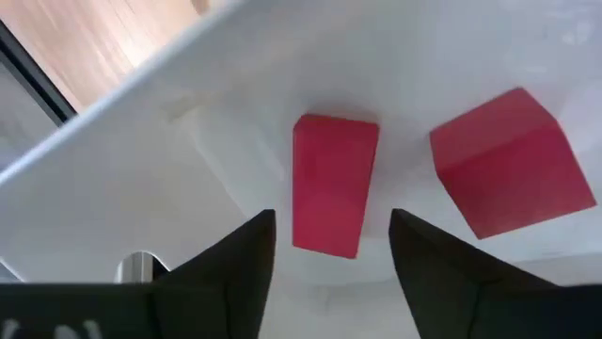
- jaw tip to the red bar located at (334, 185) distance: 0.015 meters
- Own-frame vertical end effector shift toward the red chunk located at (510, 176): Up
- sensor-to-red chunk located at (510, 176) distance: 0.086 meters
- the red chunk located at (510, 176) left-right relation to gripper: Right
